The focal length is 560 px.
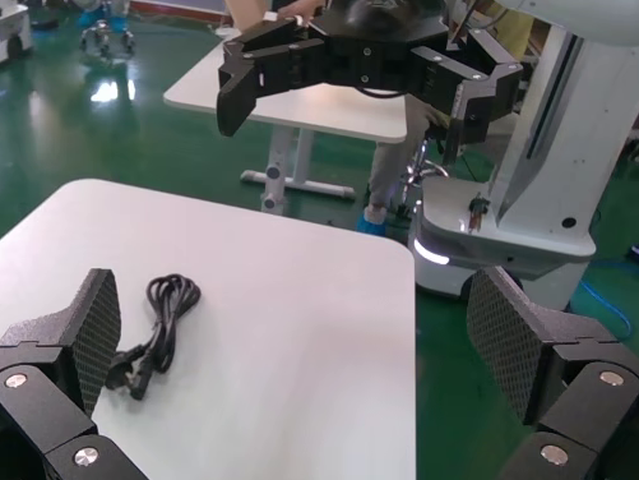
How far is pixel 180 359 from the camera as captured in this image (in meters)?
0.62

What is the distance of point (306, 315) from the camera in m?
0.72

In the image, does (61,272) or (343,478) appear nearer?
(343,478)

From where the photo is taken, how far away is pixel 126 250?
78.8 cm

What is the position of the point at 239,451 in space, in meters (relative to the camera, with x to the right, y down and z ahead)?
(-0.079, 0.207, 0.535)

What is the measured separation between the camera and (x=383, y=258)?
0.87 meters

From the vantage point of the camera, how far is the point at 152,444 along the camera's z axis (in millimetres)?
523

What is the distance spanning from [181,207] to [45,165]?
1924mm

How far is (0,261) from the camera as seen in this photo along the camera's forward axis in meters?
0.72

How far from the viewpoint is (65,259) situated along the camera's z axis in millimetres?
746

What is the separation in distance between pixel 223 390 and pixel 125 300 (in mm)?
196

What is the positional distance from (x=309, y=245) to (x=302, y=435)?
0.36 m

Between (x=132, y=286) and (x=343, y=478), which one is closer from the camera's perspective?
(x=343, y=478)

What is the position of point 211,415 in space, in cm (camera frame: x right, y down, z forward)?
(-11.3, 18.2, 56.4)

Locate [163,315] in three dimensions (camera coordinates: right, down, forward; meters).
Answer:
(-0.190, 0.093, 0.659)

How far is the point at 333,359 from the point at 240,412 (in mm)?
139

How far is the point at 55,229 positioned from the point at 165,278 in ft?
0.75

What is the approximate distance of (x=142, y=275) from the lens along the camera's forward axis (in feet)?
2.44

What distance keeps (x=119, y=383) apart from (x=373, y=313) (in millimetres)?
341

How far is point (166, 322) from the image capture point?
0.65 m
